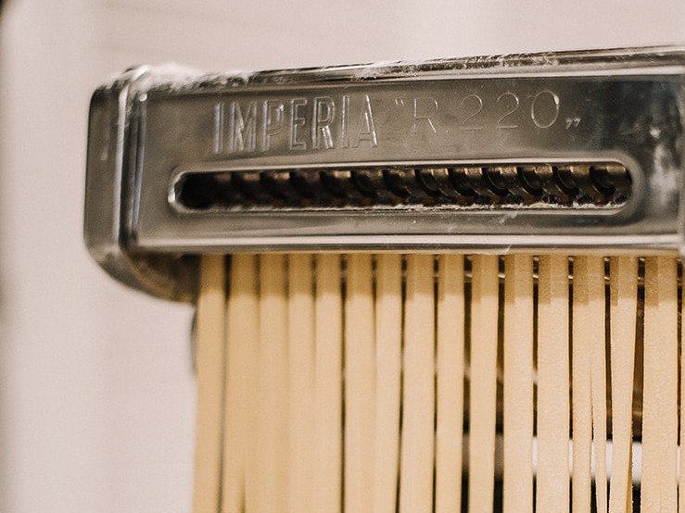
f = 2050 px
the pasta cutter slot major axis length:
17.5 cm
the pasta cutter slot depth (from camera):
78.7 cm
